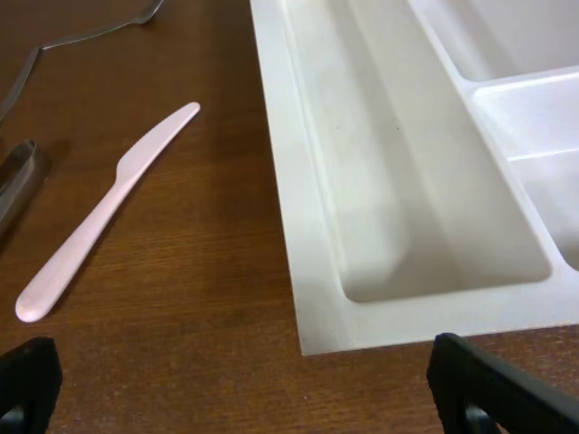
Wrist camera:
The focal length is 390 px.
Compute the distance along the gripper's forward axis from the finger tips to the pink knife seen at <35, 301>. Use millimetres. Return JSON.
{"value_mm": 101}
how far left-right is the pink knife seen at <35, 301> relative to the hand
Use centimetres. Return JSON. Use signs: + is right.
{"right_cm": -11.6}
